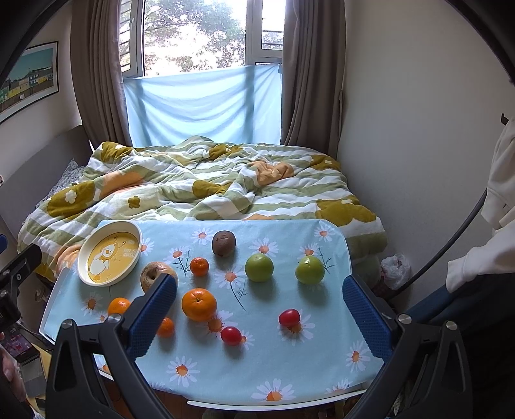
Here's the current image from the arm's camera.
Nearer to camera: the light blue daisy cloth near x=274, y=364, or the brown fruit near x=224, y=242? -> light blue daisy cloth
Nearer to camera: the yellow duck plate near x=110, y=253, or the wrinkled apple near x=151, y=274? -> wrinkled apple
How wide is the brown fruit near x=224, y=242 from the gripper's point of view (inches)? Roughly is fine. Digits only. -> 2
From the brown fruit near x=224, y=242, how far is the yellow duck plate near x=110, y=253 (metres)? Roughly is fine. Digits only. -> 0.30
